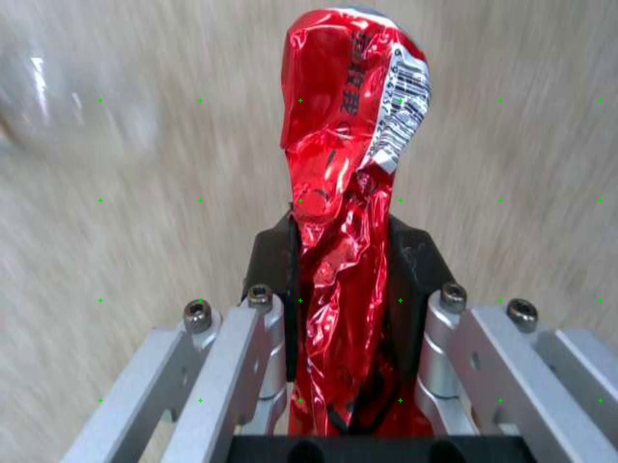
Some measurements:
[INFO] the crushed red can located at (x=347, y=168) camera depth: 107 mm.
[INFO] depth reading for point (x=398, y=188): 211 mm.
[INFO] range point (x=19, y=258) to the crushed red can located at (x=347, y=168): 226 mm.
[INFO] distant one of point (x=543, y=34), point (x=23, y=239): Point (x=543, y=34).
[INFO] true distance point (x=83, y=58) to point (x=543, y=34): 358 mm.
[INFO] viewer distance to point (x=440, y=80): 233 mm.
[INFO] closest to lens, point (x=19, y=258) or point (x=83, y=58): Point (x=19, y=258).
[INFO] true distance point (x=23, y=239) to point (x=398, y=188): 251 mm.
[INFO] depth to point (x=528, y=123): 221 mm.
